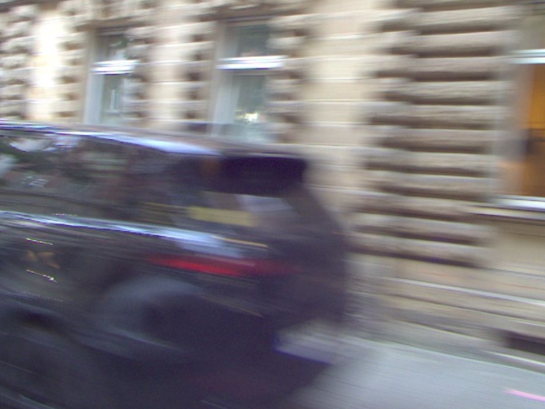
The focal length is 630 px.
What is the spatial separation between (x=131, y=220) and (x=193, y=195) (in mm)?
346

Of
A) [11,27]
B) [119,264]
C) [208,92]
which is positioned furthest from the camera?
[11,27]

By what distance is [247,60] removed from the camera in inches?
319

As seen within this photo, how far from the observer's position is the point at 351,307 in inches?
135

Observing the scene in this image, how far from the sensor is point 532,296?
596cm

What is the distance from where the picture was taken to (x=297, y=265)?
299cm

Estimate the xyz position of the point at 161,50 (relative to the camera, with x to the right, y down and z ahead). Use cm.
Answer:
(-149, -199, 859)

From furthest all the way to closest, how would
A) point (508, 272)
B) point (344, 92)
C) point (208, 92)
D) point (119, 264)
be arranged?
point (208, 92) → point (344, 92) → point (508, 272) → point (119, 264)

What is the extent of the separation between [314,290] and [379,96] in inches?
159

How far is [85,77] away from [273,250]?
24.6 ft

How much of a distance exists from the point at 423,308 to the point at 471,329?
52cm

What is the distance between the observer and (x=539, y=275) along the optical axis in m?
5.95

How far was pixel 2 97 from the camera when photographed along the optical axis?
10541 mm

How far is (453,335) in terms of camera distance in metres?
6.26

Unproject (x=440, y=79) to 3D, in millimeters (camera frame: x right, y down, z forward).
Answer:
(1767, -1259, 6563)

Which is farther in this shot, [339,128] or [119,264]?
[339,128]

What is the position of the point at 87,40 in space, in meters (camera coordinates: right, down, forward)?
(-2.72, -2.32, 9.45)

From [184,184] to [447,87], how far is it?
4283 mm

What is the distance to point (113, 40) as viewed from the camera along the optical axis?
32.6ft

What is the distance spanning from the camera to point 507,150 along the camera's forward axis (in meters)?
6.32

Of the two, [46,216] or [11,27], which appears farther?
[11,27]

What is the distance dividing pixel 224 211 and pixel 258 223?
0.17 meters

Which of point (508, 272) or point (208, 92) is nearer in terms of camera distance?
point (508, 272)
